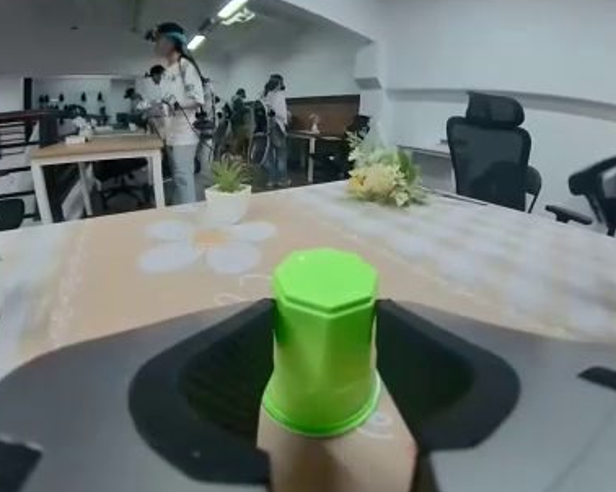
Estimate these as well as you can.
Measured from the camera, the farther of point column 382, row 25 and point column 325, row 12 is point column 382, row 25.
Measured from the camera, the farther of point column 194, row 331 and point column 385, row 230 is point column 385, row 230.
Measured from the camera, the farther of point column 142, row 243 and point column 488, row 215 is point column 488, row 215.
